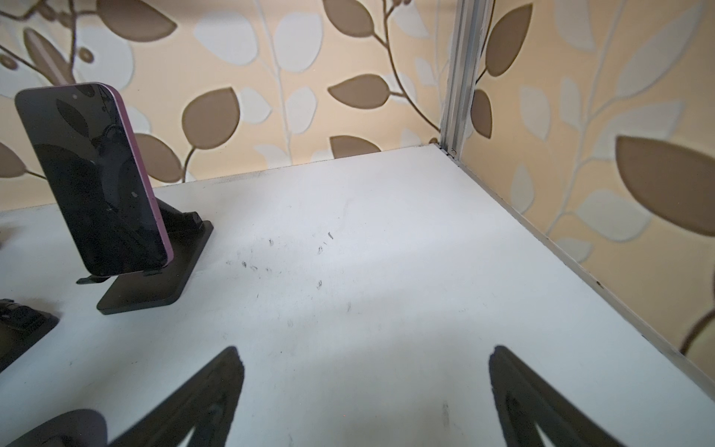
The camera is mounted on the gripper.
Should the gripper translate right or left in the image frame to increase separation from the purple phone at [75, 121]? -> right
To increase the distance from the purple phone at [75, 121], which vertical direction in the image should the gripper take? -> down
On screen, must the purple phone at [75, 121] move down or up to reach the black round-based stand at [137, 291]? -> down
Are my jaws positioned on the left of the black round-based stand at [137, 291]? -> no
